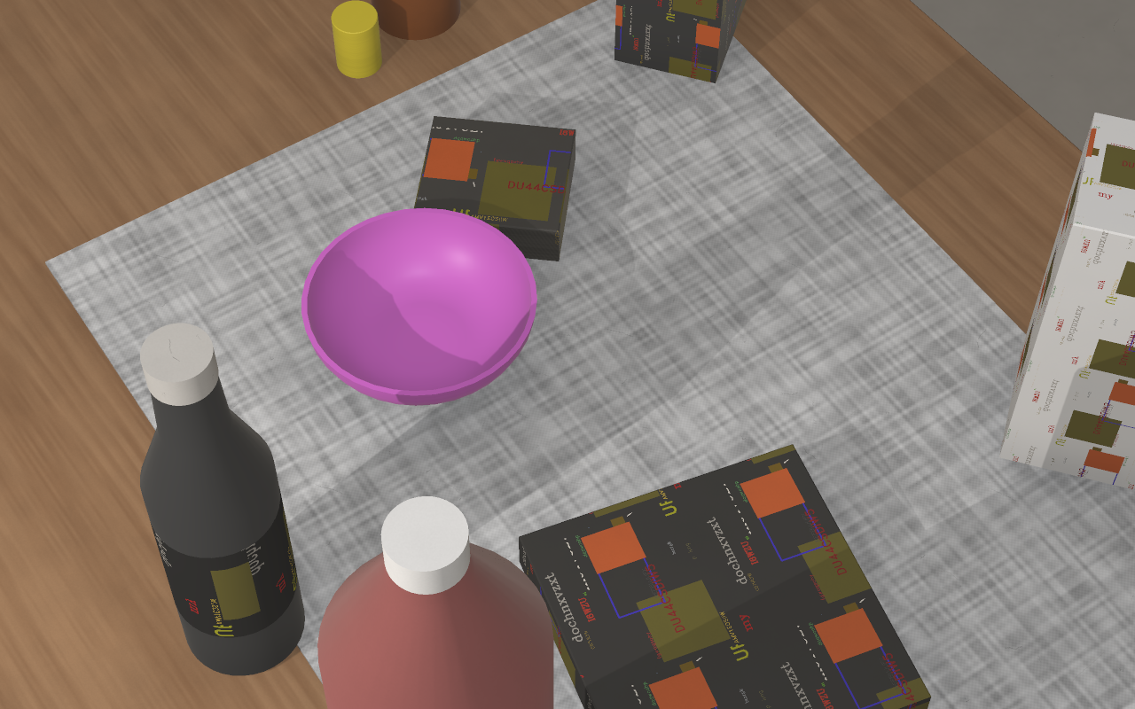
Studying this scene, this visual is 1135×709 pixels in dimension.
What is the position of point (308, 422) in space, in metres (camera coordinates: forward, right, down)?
(1.115, -0.139, 0.036)

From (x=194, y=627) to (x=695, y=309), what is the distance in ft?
1.101

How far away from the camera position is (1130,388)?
3.367 ft

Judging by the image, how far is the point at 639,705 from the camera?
99.0cm

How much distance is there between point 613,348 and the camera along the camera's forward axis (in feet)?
3.755

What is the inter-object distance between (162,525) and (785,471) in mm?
324

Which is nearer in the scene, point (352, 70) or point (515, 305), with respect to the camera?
point (515, 305)

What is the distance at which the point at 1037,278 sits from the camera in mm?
1177

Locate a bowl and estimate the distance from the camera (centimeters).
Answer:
(419, 306), 115.6 centimeters

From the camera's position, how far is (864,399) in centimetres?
112.5

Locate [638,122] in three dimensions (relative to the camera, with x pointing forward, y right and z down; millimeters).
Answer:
(1241, 42, -138)

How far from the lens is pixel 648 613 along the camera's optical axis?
3.343ft

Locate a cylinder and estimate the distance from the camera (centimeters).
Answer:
(356, 39), 123.7 centimeters

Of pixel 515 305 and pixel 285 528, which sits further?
pixel 515 305

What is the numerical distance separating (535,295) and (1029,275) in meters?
0.285

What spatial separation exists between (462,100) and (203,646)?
1.299ft

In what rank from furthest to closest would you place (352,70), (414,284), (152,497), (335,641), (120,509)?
(352,70) → (414,284) → (120,509) → (152,497) → (335,641)

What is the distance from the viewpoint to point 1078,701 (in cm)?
102.1

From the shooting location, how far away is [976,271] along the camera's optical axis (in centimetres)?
118.0
